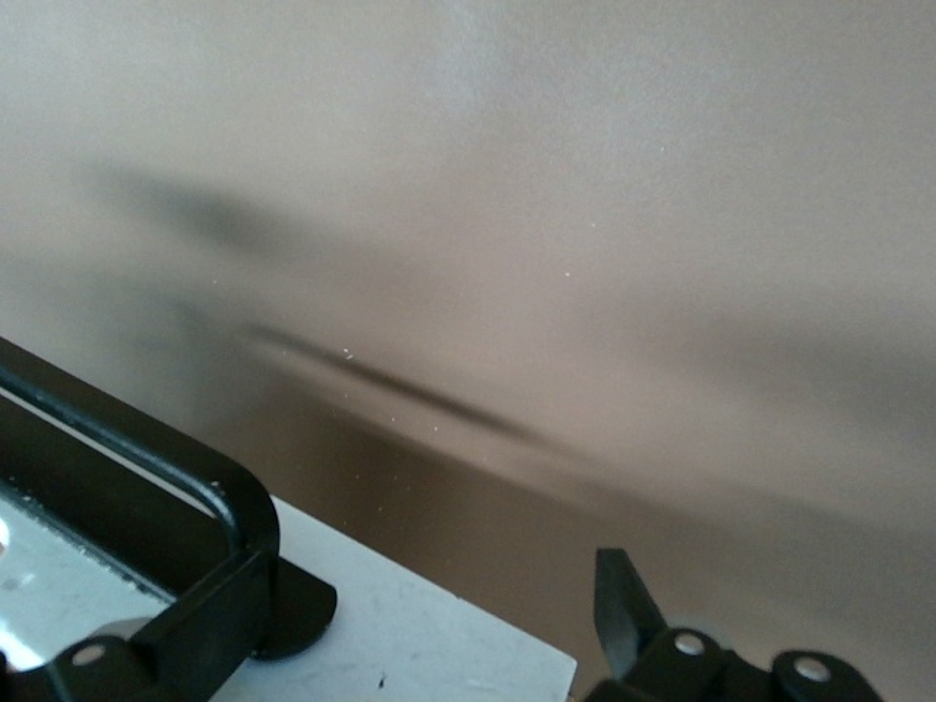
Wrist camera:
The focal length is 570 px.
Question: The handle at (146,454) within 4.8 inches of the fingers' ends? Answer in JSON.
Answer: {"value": true}

